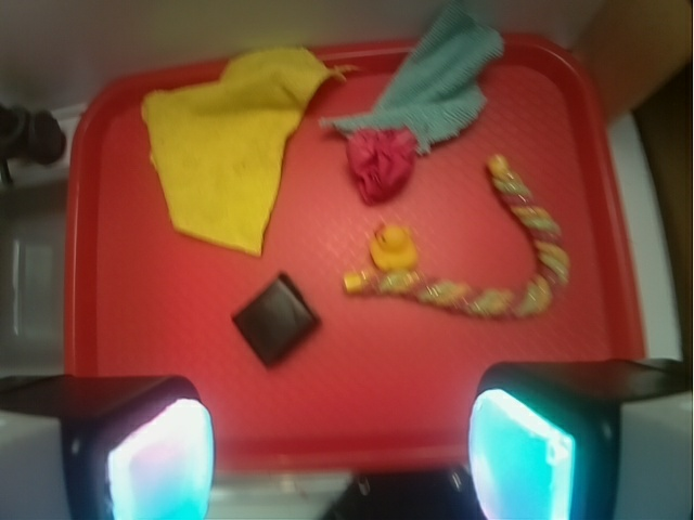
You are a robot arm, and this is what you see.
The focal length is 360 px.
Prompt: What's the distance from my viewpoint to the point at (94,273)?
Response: The point at (94,273) sits about 27.0 cm away.

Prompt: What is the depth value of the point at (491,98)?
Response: Approximately 26.4 cm.

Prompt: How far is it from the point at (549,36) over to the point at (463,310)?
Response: My estimate is 22.4 cm.

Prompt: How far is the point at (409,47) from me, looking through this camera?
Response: Approximately 26.1 cm.

